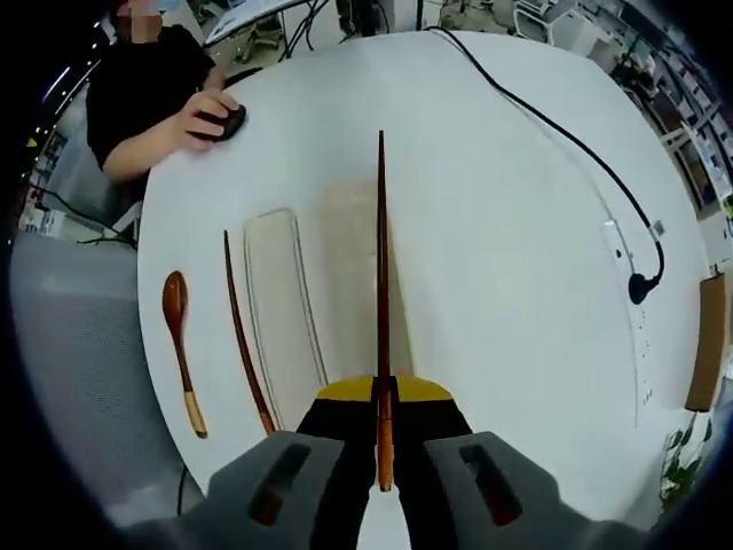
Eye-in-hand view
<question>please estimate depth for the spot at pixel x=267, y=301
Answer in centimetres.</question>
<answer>18.9</answer>
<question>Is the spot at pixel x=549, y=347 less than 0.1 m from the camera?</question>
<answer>no</answer>
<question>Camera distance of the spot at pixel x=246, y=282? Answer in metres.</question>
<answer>0.194</answer>
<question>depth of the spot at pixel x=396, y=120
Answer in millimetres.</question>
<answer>224</answer>
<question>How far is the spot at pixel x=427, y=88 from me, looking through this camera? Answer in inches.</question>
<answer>9.3</answer>
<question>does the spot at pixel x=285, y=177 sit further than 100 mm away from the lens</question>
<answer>yes</answer>
